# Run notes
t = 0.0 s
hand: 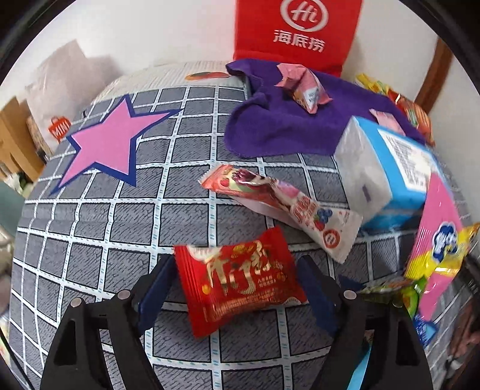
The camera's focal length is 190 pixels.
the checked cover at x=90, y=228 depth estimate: 11.8 cm
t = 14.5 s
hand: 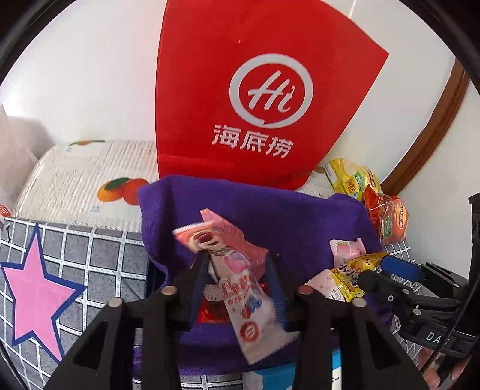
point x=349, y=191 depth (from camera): 31.2 cm
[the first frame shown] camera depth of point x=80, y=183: 14.0 cm
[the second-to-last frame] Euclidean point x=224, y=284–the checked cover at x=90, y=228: 12.1 cm
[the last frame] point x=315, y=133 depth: 19.5 cm
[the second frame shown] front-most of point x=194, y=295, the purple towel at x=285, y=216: Point x=194, y=295
